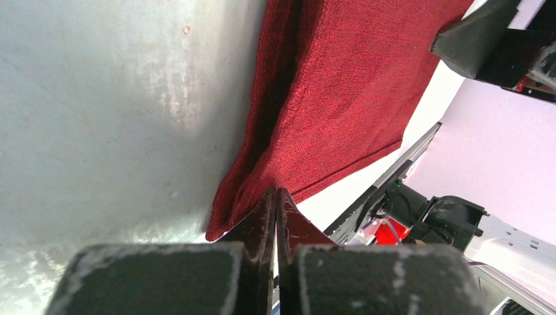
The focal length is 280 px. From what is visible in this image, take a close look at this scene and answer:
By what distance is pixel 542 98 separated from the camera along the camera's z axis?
0.798 ft

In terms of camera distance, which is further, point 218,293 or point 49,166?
point 49,166

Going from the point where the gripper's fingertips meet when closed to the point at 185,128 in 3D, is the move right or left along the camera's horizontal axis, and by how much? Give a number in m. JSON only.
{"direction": "left", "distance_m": 0.027}

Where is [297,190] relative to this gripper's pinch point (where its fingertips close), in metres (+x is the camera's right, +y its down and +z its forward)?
(0.013, 0.002, 0.024)

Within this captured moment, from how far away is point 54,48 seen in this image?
52 mm

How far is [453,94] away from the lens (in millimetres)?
590

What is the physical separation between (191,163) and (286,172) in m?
0.063

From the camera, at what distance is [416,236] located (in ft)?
1.523

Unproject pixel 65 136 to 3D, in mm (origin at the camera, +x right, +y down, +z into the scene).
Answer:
(-47, -5, 61)

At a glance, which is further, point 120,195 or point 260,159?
point 260,159

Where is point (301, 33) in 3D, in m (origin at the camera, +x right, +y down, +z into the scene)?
(0.008, -0.044, 0.099)

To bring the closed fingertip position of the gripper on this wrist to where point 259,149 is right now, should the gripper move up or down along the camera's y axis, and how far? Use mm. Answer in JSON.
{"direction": "up", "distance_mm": 21}

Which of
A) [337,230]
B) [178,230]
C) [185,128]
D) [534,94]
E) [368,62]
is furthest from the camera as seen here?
[337,230]

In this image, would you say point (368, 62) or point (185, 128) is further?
point (368, 62)

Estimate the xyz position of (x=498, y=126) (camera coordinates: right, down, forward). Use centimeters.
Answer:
(49.1, -7.3, 62.4)

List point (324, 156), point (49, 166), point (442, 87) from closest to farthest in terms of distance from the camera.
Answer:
point (49, 166), point (324, 156), point (442, 87)

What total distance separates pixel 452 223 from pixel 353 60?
1.295 ft

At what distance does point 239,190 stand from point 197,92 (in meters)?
0.051

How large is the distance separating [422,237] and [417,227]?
1.7 cm

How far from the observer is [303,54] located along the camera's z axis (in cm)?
10.1

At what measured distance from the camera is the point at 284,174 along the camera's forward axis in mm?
149

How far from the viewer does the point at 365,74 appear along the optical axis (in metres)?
0.161

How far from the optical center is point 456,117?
67.3 cm

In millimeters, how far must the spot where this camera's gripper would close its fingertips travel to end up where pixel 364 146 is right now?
113

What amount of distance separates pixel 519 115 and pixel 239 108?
0.724 m

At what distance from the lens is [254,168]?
0.396 ft

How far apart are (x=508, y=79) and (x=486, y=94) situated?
0.446 m
